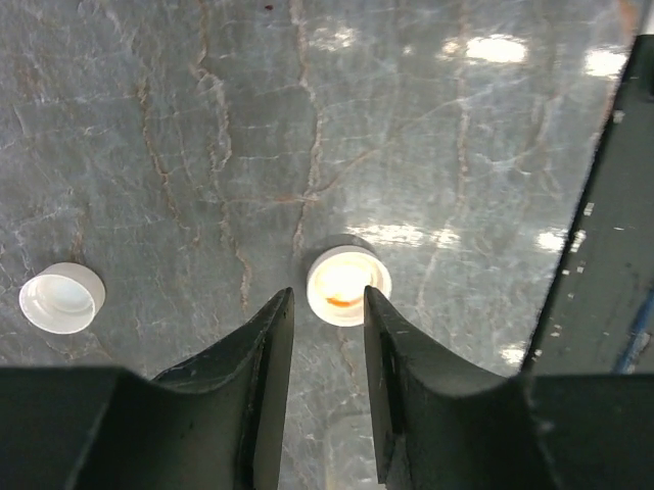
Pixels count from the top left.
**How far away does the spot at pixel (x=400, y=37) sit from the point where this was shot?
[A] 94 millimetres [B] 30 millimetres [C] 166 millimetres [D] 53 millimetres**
C

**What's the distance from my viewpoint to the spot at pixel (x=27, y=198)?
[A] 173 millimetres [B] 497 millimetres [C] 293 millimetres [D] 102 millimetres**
A

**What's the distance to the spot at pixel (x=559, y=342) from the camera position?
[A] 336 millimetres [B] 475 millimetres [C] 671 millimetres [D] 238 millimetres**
D

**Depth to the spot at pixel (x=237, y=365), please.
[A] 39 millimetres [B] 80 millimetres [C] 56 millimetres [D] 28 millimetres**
B

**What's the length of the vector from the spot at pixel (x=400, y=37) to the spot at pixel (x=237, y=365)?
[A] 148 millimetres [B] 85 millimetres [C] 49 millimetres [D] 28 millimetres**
A

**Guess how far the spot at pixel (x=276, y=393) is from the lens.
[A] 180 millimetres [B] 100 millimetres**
B

